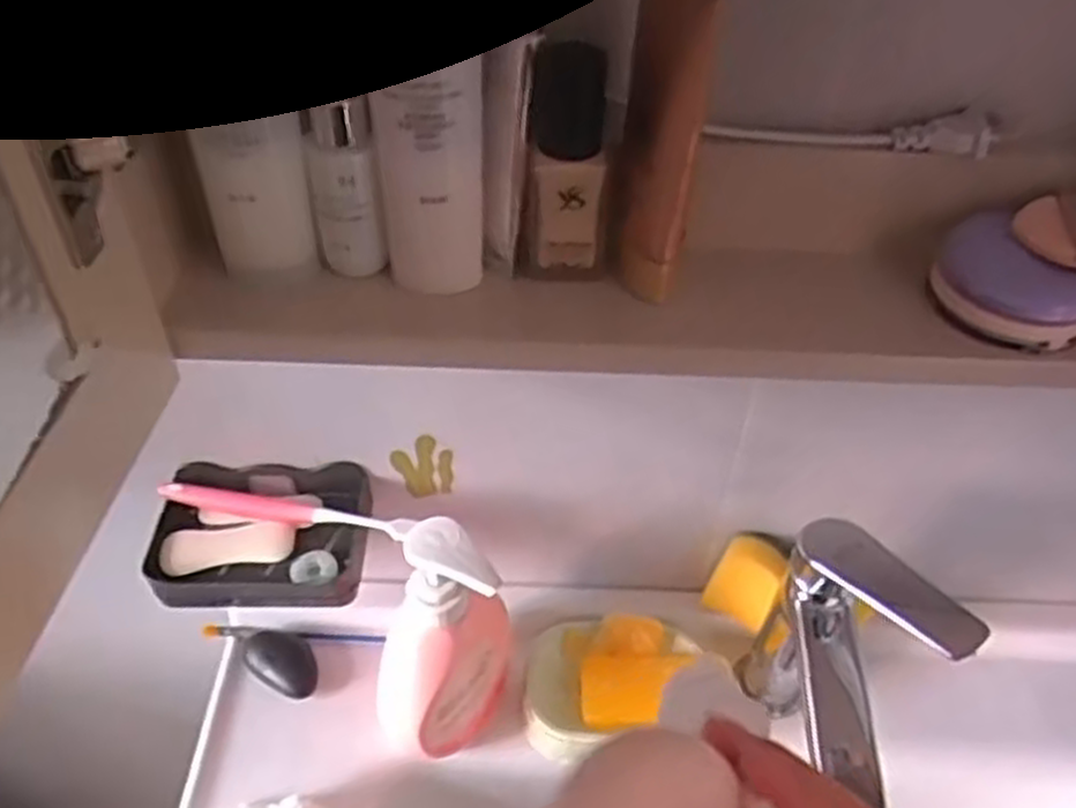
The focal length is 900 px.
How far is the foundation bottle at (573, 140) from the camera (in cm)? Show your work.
Edges: (569, 40), (566, 267)
Real size ≈ 10.0 cm
Size in pixels = √((569 - 566)² + (267 - 40)²) = 227 px
Depth = focal length × real size / size in pixels = 900 × 10.0 / 227 = 39.6 cm
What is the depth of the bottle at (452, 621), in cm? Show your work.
Edges: (452, 519), (411, 754)
Real size ≈ 14.9 cm
Size in pixels = √((452 - 411)² + (754 - 519)²) = 239 px
Depth = focal length × real size / size in pixels = 900 × 14.9 / 239 = 56.1 cm
